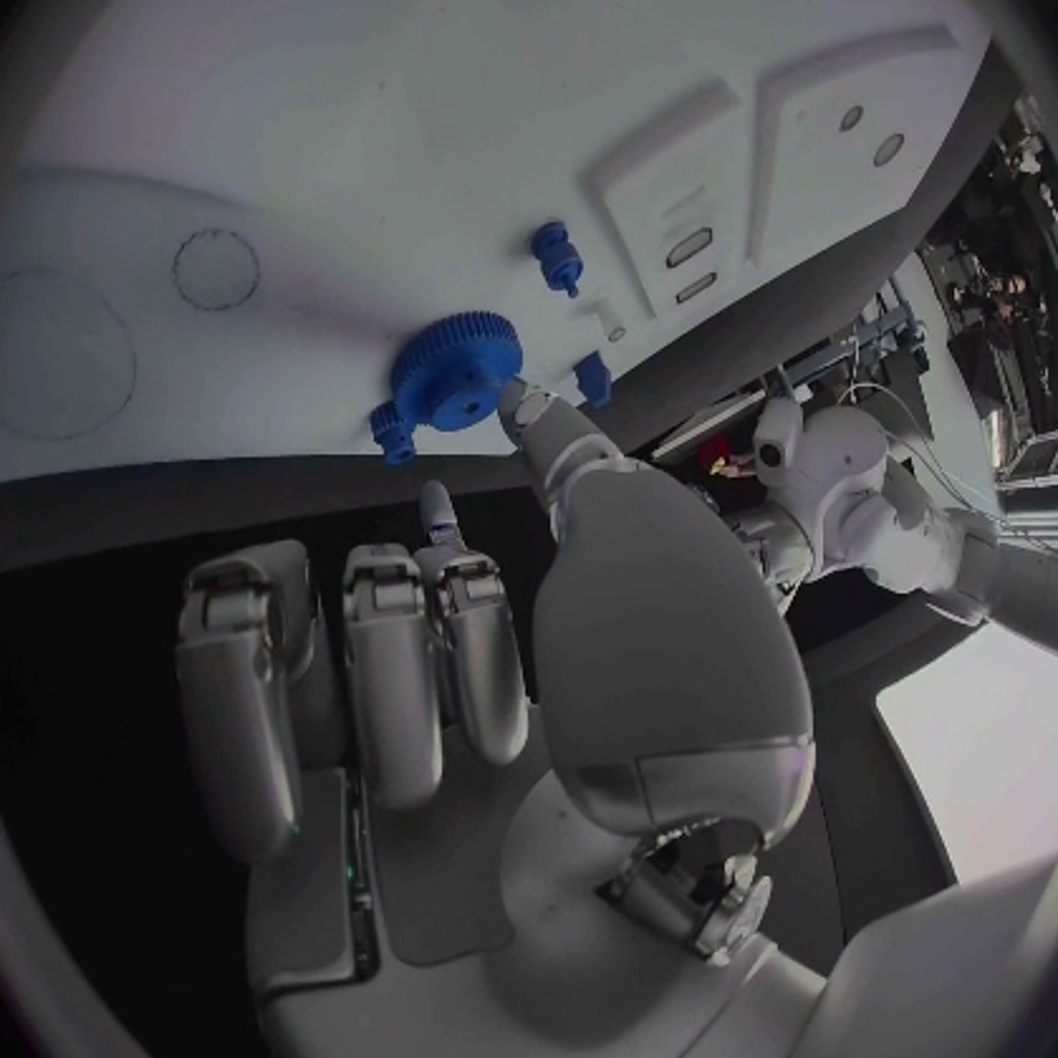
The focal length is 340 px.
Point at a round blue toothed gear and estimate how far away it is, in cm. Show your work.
Pixel: (453, 374)
Edge pixels: (395, 399), (518, 346)
Span in pixels = √((518 - 395)² + (399 - 346)²) = 134 px
Actual span ≈ 5.5 cm
Depth = focal length × actual span / span in pixels = 340 × 5.5 / 134 = 14.0 cm
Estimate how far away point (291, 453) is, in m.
0.14
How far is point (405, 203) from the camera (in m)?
0.07
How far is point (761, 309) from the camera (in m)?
0.24
